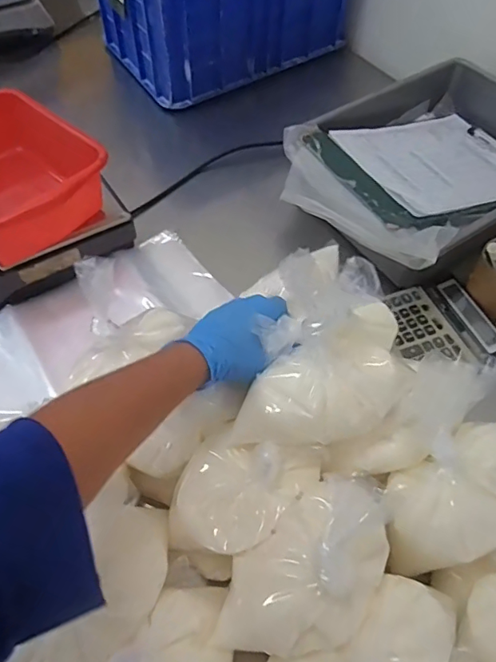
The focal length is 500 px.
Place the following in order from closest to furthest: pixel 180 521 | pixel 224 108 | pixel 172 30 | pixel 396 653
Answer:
pixel 396 653 → pixel 180 521 → pixel 172 30 → pixel 224 108

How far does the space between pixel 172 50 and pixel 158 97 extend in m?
0.113

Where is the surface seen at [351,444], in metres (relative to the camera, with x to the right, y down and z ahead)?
(0.098, 0.109, 0.489)

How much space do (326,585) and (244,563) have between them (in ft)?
0.244

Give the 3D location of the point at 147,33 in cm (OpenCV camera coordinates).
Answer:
(-19.2, -56.5, 91.9)

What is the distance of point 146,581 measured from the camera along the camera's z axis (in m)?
0.431

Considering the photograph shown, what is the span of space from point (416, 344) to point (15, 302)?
0.570m

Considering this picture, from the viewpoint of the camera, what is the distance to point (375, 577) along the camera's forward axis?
1.437ft

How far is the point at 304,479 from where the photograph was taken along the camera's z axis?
0.497 metres

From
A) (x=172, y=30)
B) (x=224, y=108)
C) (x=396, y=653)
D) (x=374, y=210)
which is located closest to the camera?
(x=396, y=653)

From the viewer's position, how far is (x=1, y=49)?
1084 millimetres

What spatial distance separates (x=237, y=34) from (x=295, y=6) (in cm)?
13.8

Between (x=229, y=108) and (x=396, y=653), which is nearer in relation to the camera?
(x=396, y=653)

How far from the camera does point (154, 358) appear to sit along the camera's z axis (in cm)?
43.9

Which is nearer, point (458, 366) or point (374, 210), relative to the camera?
point (458, 366)

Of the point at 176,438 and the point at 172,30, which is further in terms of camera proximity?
the point at 172,30

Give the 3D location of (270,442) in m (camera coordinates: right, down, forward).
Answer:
(0.020, 0.108, 0.483)

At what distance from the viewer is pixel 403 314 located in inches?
28.63

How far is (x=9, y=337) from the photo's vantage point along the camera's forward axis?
701 mm

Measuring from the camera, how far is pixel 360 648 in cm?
40.6

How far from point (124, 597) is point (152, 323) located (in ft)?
0.926

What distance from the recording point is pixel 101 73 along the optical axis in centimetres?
125.6

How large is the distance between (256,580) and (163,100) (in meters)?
0.905
